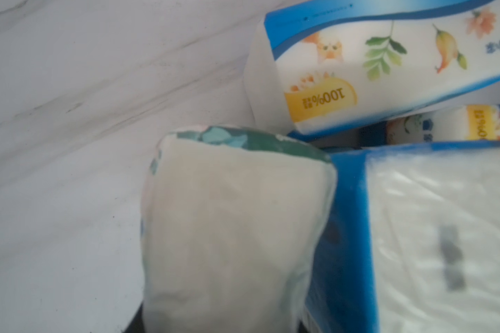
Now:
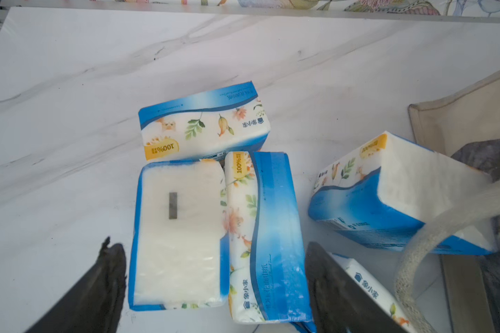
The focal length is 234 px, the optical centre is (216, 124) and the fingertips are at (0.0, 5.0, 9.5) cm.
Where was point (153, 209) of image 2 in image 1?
[406, 262]
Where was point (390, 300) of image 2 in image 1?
out of view
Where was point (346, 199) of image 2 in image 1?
out of view
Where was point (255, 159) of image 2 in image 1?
out of view
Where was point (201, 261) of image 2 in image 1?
out of view
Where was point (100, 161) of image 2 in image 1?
[164, 107]
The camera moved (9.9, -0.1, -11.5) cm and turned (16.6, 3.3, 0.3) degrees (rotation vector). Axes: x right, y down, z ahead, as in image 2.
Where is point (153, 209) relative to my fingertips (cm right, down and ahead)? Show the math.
In image 1: (406, 262)
Lens distortion: small
Corrected for the turn = (406, 262) rotated by (-16.6, -3.3, -0.3) degrees = (430, 363)
Shift in x = 430 - 153 = 277 px
Pixels from centre = 430 - 216 = 214 px
Depth = (focal length * move right - pixels from centre * move ahead) / shift = (234 * 9.9 - 214 * (-11.5)) / 277 = (2316.6 - (-2461)) / 277 = 4777.6 / 277 = 17.2 cm
Right of the camera ≈ -4.7 cm
Down from the camera ≈ 5.9 cm
From the fingertips = (right, down, depth) - fingertips = (-4.7, 5.9, 17.2) - (0.0, 5.0, 9.5) = (-4.7, 0.9, 7.7) cm
Between the fingers? no
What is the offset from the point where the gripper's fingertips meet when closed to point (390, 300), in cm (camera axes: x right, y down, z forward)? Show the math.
In image 1: out of view, so can't triangulate
Estimated depth ≈ 19.3 cm
Right of the camera ≈ 14.4 cm
Down from the camera ≈ 13.6 cm
From the fingertips = (right, down, depth) - fingertips = (14.4, 13.6, 19.3) - (0.0, 5.0, 9.5) = (14.4, 8.6, 9.8) cm
Between the fingers? no
